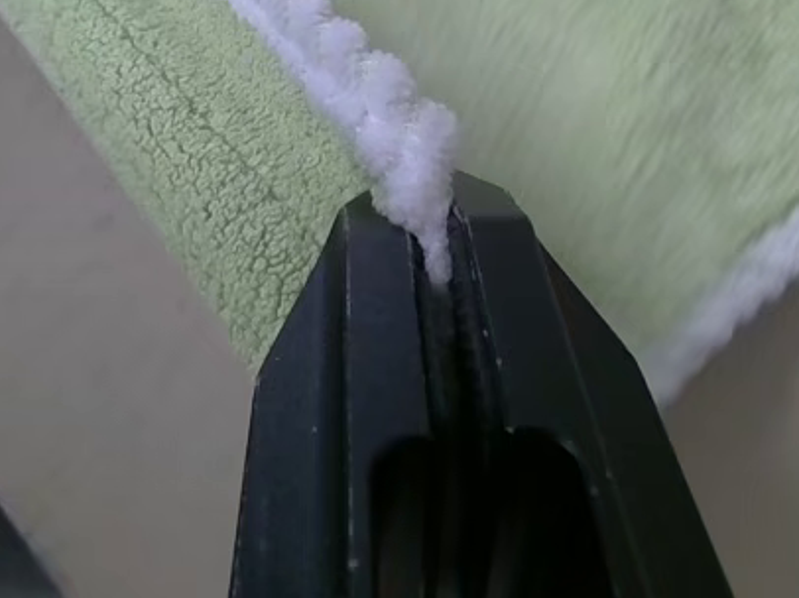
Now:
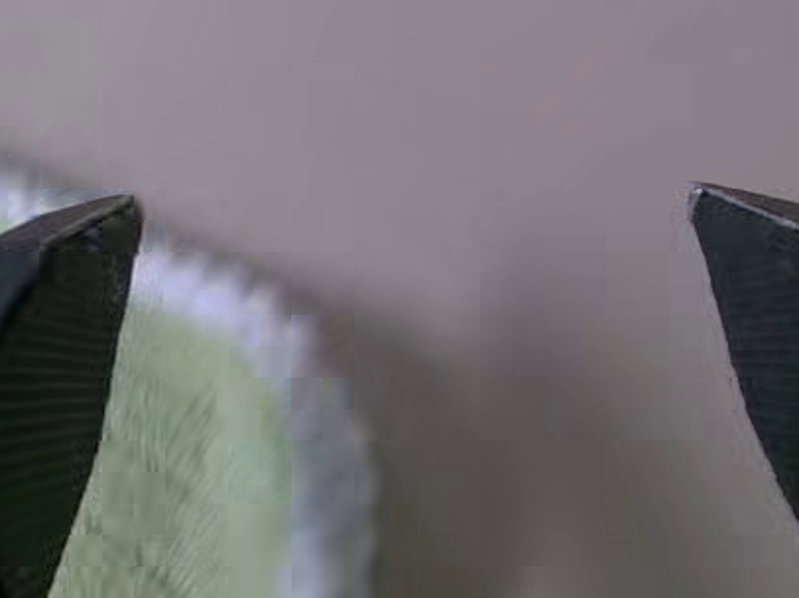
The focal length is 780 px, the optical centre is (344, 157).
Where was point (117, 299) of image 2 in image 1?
on the gripper
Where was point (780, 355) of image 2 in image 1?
on the gripper
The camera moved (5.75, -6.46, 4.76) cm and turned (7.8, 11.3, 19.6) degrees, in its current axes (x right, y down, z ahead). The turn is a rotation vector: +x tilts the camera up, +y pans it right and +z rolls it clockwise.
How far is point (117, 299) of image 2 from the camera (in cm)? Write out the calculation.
In image 1: it moves with the camera, so can't triangulate
Estimated depth ≈ 9.2 cm
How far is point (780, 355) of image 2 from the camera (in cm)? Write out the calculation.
In image 1: it moves with the camera, so can't triangulate
Estimated depth ≈ 8.0 cm
